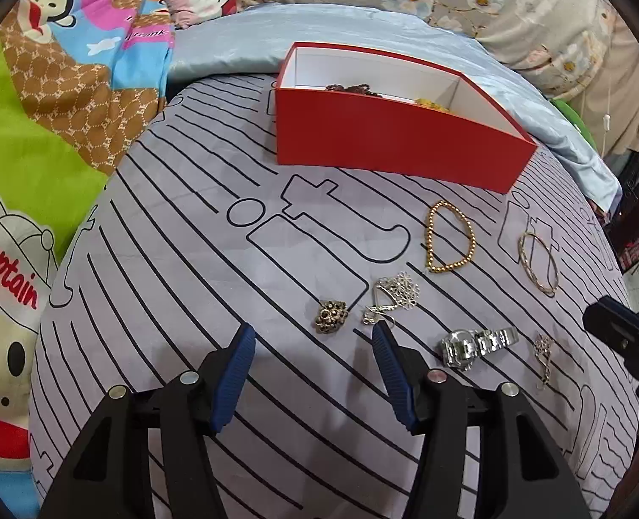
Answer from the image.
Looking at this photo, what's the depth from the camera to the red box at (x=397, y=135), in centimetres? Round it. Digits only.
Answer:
17
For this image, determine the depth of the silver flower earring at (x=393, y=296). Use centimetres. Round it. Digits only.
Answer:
15
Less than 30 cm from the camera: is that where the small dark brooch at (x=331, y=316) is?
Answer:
Yes
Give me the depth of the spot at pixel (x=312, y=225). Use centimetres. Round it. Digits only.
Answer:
17
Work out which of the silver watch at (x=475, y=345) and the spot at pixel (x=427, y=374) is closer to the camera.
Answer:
spot at pixel (x=427, y=374)
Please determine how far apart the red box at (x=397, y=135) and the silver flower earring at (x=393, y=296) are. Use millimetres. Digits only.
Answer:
113
